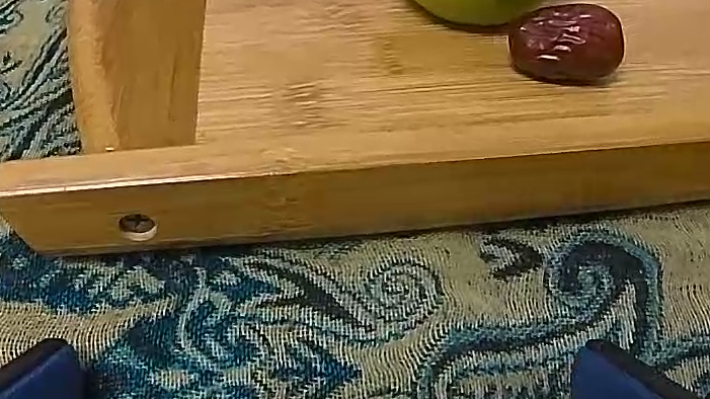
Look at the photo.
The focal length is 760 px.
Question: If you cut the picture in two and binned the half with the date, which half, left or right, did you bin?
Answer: Right

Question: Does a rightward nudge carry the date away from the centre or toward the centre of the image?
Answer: Away from the centre

